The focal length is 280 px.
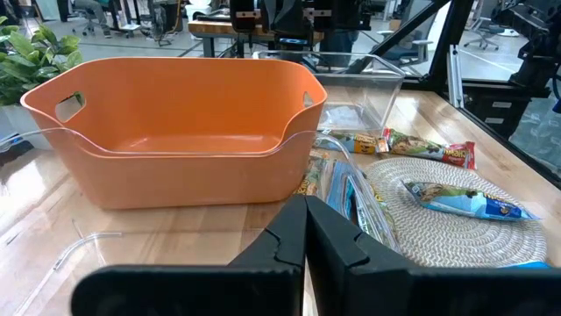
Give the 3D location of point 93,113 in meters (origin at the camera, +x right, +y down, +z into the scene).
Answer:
(-0.252, -0.063, 0.374)

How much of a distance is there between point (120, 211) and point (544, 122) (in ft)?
9.194

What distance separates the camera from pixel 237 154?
0.270 m

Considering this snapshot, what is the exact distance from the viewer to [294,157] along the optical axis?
11.24 inches

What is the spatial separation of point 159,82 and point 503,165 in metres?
0.510

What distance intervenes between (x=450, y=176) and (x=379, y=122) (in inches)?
6.13

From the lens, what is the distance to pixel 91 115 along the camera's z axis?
0.371 metres

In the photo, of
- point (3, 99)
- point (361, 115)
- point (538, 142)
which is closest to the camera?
point (3, 99)

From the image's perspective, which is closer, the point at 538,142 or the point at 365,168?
the point at 365,168

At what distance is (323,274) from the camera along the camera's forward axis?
3.04 inches

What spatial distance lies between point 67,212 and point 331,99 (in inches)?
14.86

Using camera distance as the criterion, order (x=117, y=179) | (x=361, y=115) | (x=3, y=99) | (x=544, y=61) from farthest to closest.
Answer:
(x=544, y=61) → (x=361, y=115) → (x=3, y=99) → (x=117, y=179)

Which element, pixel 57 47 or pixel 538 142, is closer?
pixel 57 47

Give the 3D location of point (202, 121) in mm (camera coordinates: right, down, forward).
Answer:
(-124, -61, 437)

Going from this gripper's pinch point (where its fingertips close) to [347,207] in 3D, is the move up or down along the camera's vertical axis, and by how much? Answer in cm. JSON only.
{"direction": "down", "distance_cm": 2.9}

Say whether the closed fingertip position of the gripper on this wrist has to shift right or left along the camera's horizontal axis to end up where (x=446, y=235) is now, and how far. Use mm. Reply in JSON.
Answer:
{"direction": "right", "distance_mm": 151}

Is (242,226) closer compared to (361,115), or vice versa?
(242,226)

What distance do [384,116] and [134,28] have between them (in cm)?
461.3

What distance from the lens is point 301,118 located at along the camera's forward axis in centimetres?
25.9

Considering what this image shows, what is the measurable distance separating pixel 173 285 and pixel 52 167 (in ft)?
1.391

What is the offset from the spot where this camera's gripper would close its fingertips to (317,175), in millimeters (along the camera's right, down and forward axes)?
(34, 0, 250)

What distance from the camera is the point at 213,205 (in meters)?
0.308

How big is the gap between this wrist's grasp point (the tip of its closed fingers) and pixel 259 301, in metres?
0.076

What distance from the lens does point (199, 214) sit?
296 millimetres

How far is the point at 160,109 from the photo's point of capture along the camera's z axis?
42.2cm

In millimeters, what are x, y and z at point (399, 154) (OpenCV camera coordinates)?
(172, -9, 418)

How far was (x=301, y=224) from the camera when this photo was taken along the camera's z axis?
0.259 feet
